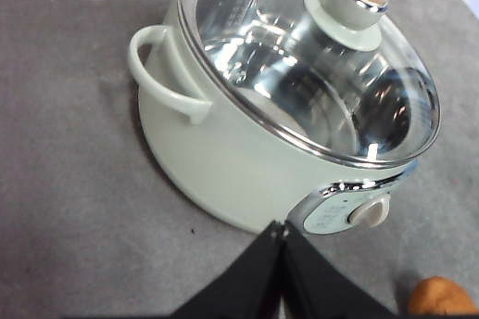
Prompt: distance left right from fingers to the pot @ (226,159) (centimeters)? No need to be exact. Reply in plain English.
Response: 4 cm to the left.

Prompt: How far forward along the gripper's axis does the pot @ (226,159) sit relative to the gripper's fingertips (centimeters)? No need to be exact. Reply in plain English.
Response: Approx. 16 cm.

